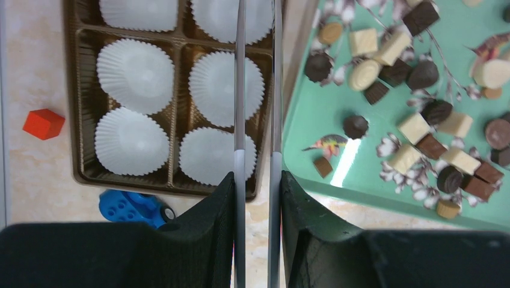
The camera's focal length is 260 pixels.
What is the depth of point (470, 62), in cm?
29.6
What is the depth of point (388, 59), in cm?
27.8
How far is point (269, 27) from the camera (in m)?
0.27
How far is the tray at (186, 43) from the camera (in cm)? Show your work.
Actual size ≈ 16.4 cm
Edges: (148, 32), (148, 192)
Size in pixels = 192 - 32 = 160 px
Depth = focal length × actual size / size in pixels = 260 × 16.4 / 160 = 26.6 cm
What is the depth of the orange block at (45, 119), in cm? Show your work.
Actual size ≈ 3.4 cm
Edges: (37, 136), (50, 110)
Size in pixels = √((50 - 37)² + (136 - 110)²) = 29 px
Depth = focal length × actual size / size in pixels = 260 × 3.4 / 29 = 30.5 cm
